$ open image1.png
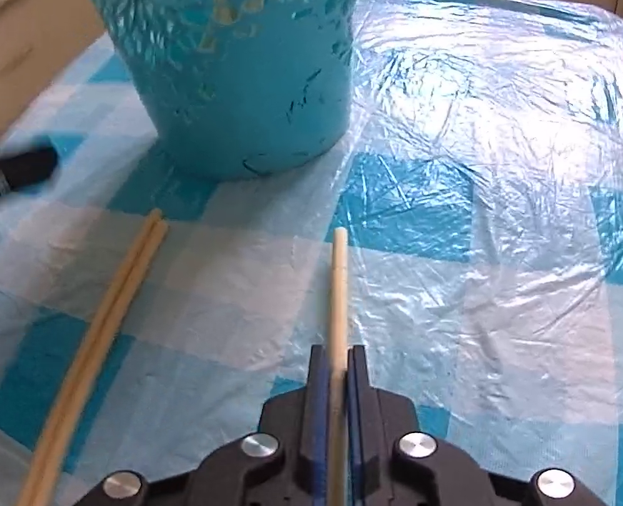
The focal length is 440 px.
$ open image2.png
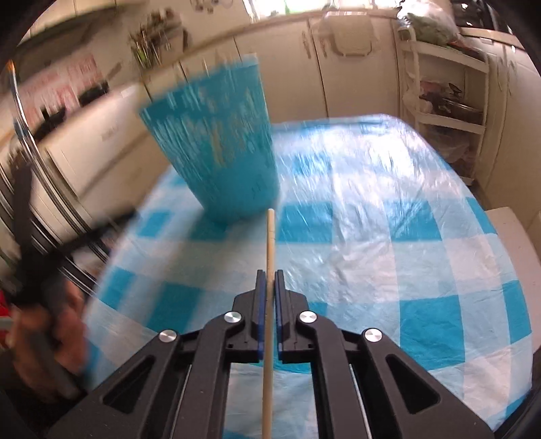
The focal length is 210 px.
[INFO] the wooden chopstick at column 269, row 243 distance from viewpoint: 14.5cm
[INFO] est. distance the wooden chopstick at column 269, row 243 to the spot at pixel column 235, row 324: 7.7cm
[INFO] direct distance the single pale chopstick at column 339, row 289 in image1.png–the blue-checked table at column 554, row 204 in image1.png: 10.0cm
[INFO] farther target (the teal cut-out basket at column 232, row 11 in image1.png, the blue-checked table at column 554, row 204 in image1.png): The blue-checked table
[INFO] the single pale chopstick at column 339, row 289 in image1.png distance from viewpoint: 14.6cm
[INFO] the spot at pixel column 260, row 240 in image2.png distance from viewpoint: 20.4cm
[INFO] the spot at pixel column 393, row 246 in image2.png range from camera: 15.8cm
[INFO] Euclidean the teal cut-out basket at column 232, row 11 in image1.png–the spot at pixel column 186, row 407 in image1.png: 12.9cm
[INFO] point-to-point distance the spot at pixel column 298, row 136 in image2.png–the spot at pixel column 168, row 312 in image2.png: 32.7cm
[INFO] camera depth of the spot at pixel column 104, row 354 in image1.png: 14.2cm
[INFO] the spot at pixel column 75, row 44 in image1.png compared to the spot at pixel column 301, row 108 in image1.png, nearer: The spot at pixel column 301, row 108 in image1.png
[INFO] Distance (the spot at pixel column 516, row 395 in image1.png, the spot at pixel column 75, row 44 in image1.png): 148.7cm
